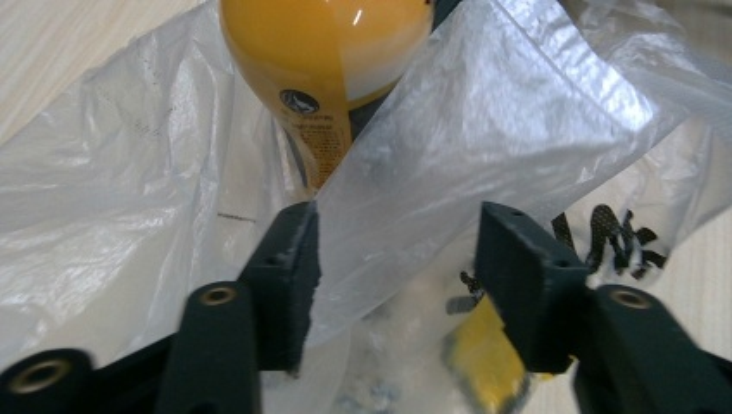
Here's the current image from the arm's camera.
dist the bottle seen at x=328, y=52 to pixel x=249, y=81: 3 centimetres
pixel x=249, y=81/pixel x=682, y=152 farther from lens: Pixel x=682, y=152
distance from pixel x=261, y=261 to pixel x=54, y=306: 19 centimetres
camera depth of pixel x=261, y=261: 7 centimetres
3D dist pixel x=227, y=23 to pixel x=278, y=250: 7 centimetres
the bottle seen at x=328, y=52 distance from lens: 10 centimetres
